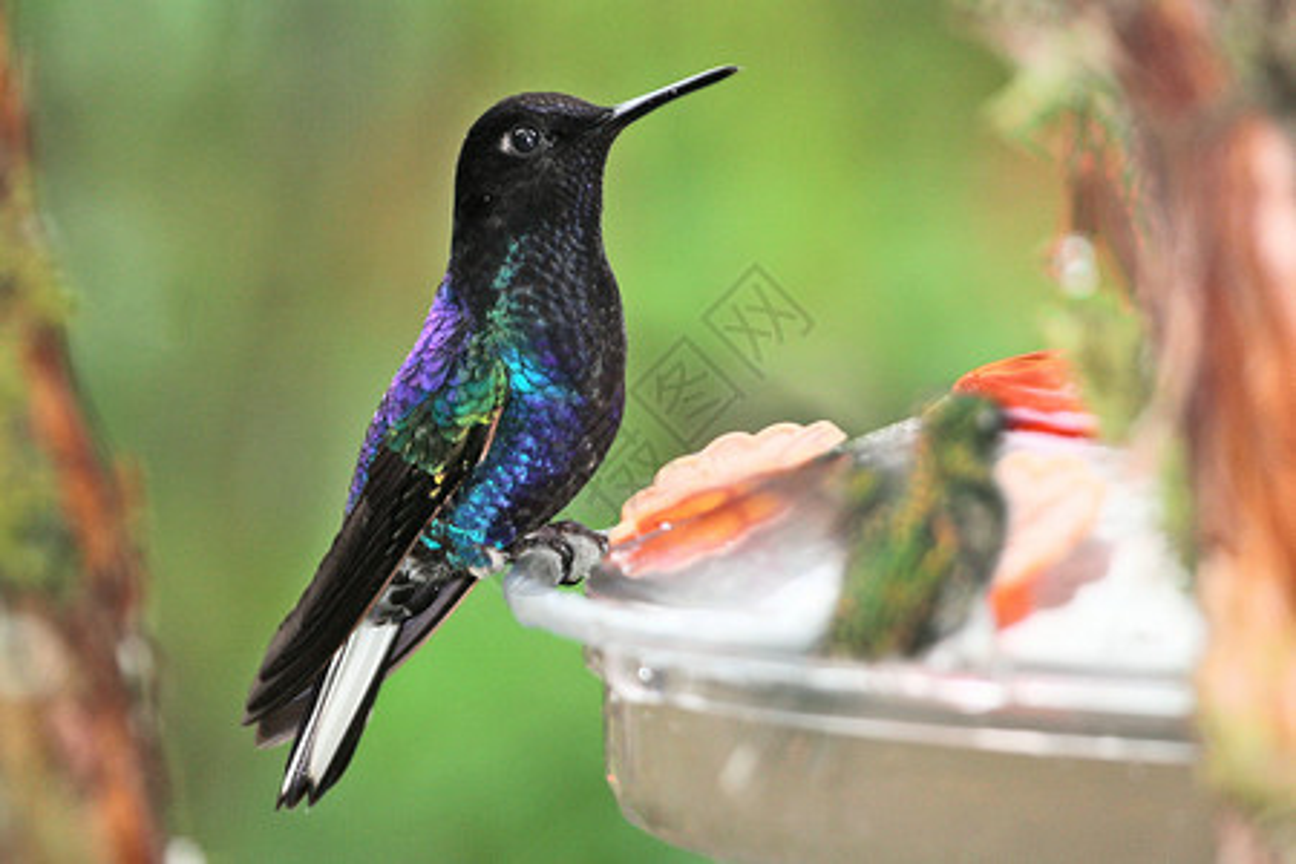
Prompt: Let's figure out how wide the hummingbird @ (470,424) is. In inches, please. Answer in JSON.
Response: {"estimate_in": 1.1}

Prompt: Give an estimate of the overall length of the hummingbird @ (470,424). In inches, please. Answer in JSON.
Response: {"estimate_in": 4.4}

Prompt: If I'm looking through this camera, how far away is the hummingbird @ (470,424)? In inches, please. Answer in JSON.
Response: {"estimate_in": 14.8}

